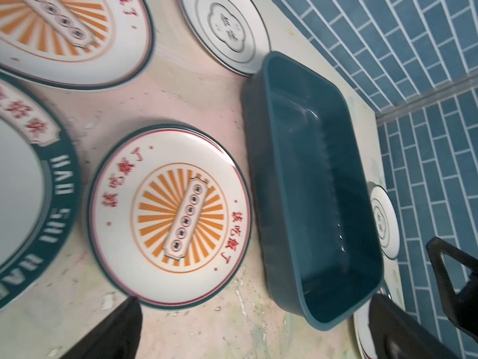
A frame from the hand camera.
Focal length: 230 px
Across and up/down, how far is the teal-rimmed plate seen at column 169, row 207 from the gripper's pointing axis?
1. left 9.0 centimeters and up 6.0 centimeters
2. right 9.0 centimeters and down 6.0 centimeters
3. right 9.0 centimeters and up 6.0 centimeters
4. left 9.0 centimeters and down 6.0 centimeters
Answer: 4.
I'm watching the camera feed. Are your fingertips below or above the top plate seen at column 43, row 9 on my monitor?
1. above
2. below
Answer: 2.
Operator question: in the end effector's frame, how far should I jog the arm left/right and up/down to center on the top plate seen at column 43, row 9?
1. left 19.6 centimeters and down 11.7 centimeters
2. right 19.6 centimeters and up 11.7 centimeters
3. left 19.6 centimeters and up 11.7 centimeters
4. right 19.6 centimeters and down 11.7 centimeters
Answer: 3.
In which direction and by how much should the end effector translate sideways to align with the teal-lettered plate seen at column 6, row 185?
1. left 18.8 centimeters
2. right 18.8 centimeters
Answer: 1.
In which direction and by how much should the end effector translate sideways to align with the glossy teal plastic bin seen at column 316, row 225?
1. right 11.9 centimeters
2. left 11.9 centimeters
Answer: 1.
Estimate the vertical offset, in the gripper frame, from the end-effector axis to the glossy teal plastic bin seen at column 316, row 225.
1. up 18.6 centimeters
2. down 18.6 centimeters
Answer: 2.
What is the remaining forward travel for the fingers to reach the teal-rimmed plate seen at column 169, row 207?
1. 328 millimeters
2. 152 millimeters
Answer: 2.
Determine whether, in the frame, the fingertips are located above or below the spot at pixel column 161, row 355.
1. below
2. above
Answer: 2.
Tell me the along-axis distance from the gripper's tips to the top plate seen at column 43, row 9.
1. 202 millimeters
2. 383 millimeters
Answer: 1.
